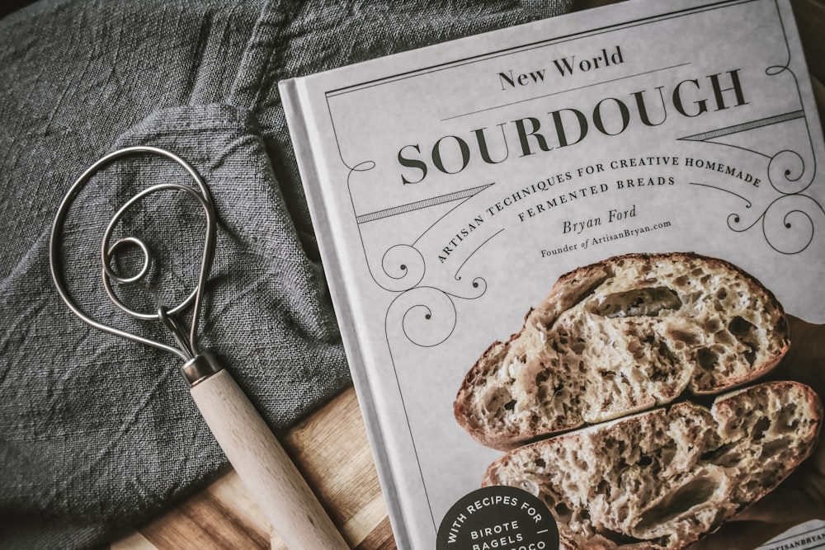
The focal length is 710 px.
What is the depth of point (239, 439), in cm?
28.9
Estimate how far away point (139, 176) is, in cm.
30.8
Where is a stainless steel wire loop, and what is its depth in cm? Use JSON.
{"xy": [111, 249], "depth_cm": 30.2}
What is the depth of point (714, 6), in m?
0.290
